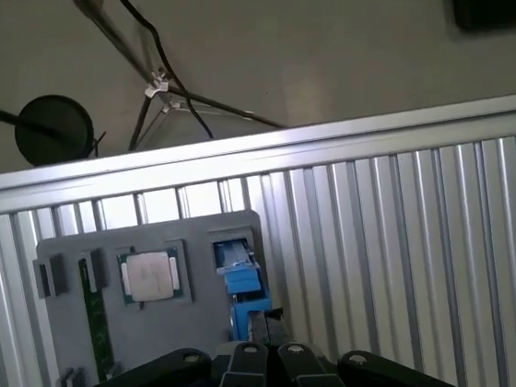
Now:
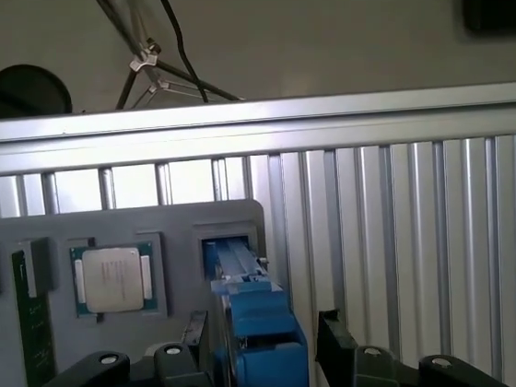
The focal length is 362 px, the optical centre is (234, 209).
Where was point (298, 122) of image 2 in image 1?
[281, 148]
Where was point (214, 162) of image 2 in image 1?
[219, 183]
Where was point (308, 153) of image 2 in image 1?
[291, 171]
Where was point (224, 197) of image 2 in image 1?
[229, 209]
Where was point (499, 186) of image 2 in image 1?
[446, 186]
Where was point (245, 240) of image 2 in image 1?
[245, 241]
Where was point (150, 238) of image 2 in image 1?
[175, 244]
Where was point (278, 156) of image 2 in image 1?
[268, 175]
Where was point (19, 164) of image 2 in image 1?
[74, 195]
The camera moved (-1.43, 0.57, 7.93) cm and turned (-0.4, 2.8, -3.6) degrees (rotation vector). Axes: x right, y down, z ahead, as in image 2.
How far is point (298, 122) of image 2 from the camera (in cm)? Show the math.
Match in image 1: (281, 148)
Lens distortion: small
Without the rotation = (281, 148) rotated by (0.4, -2.8, 3.6) degrees = (267, 148)
Shift in x = 267 - 298 = -31 px
Pixels from centre = 267 - 234 = 33 px
Depth = (focal length × move right - pixels from centre × move ahead) / shift = (362 × (-1.43) - 33 × 7.93) / (-31) = (-517.66 - 261.69) / (-31) = -779.35 / (-31) = 25.1 cm
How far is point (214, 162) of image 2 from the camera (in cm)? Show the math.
Match in image 1: (219, 183)
Lens distortion: small
Without the rotation = (219, 183) rotated by (0.4, -2.8, 3.6) degrees = (203, 179)
Shift in y = 179 - 162 = 17 px
Pixels from centre = 179 - 209 = -30 px
Depth = (focal length × move down - pixels from centre × move ahead) / shift = (362 × 0.57 - (-30) × 7.93) / 17 = (206.34 - (-237.9)) / 17 = 444.24 / 17 = 26.1 cm
